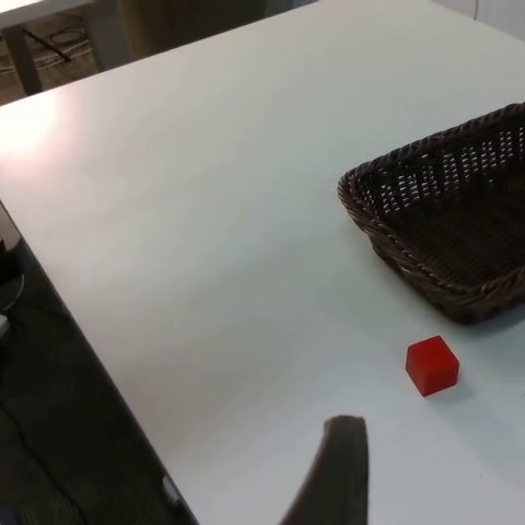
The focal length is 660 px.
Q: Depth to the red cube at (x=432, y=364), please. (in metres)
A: 0.489 metres
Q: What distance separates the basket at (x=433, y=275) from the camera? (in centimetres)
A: 51.7 centimetres
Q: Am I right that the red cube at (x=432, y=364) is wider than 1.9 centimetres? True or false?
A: true
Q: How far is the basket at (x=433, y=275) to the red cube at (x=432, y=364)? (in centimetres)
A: 7.2 centimetres
